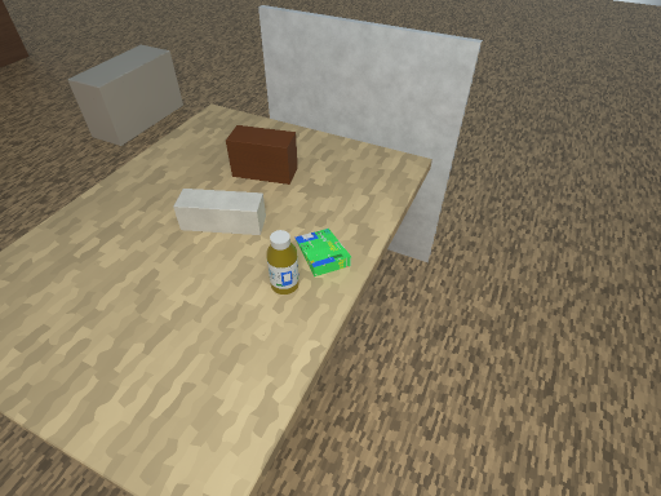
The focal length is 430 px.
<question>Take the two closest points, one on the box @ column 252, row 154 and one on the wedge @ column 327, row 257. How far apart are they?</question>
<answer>0.158 meters</answer>
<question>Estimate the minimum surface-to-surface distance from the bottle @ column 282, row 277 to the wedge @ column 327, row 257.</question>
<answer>0.027 meters</answer>
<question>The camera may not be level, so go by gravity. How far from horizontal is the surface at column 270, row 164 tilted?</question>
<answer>90°</answer>
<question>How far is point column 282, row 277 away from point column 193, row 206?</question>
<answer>0.234 meters</answer>
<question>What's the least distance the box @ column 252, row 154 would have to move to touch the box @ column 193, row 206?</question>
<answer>0.110 meters</answer>
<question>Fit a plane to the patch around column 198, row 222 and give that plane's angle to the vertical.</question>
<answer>0°</answer>
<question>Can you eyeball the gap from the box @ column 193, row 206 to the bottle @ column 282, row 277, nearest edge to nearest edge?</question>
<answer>0.106 meters</answer>
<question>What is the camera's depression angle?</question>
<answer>45°</answer>
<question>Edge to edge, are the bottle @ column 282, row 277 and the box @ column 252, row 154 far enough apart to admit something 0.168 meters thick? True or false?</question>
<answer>true</answer>
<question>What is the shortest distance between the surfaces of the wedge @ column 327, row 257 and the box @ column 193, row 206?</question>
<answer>0.065 meters</answer>
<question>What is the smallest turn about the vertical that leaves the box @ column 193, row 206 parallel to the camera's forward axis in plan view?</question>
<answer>85°</answer>
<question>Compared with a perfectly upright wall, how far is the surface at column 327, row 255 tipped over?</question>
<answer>78°</answer>
